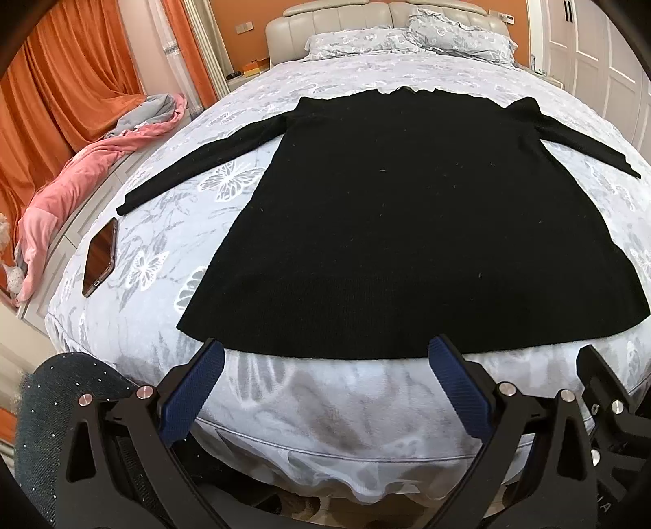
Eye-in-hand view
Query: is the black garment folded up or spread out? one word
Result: spread
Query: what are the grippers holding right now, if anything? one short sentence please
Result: the grippers aren't holding anything.
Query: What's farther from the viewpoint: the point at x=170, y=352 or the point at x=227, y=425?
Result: The point at x=170, y=352.
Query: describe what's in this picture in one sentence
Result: a black long-sleeved garment is laid out on a bed with pale butterfly-patterned bedding, with a phone beside it, orange curtains to the left and two black gripper arms in the foreground.
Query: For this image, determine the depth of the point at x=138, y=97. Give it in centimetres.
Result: 127.8 centimeters.
